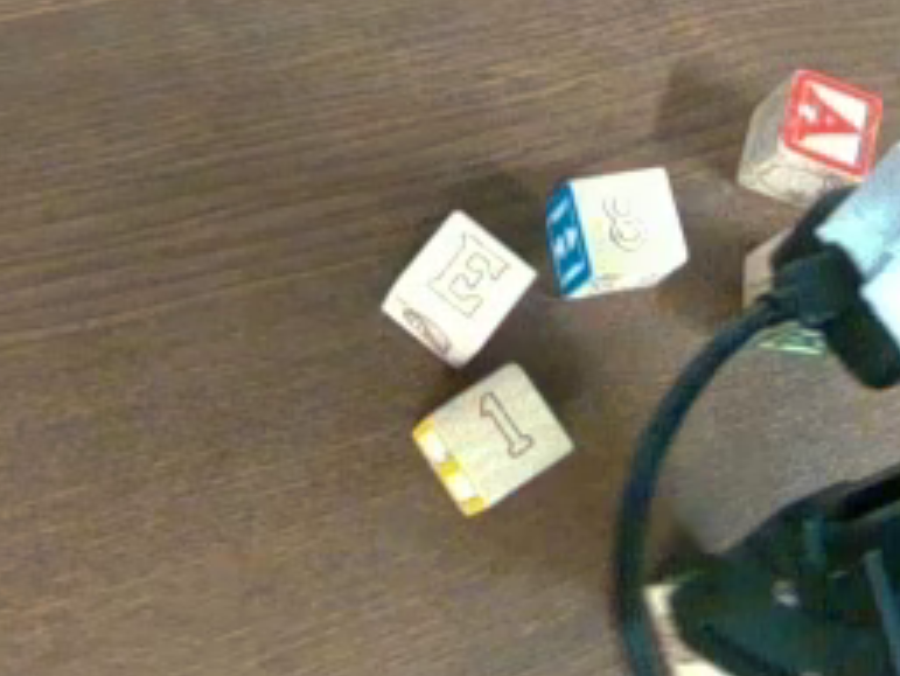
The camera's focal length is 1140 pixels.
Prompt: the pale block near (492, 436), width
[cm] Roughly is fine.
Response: Roughly 4 cm.

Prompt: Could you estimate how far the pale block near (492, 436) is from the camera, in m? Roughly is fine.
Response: About 0.32 m.

